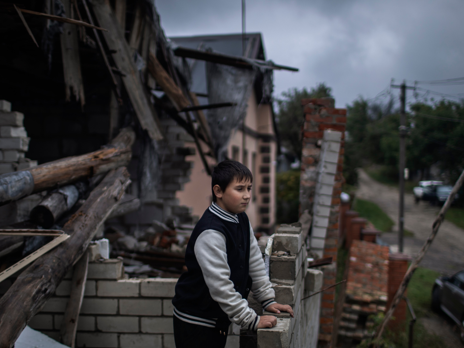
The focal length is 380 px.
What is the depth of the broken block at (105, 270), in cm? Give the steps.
Opposite edges: (88, 269), (123, 270)
Actual size: about 33.3 cm
Size in pixels = sqrt((123 - 88)^2 + (270 - 269)^2) = 35 px
Distance = focal length * actual size / size in pixels = 380 * 33.3 / 35 = 361.5 cm
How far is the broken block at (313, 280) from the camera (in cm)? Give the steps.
Opposite edges: (313, 268), (313, 292)
Actual size: about 21.2 cm
Size in pixels = 292 - 268 = 24 px
Distance = focal length * actual size / size in pixels = 380 * 21.2 / 24 = 335.7 cm
